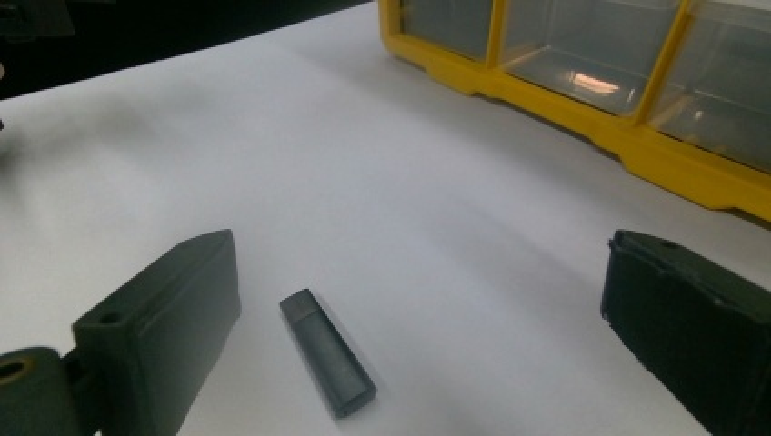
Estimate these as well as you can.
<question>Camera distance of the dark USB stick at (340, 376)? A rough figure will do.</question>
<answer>16 cm</answer>
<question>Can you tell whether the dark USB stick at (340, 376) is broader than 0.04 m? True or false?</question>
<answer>False</answer>
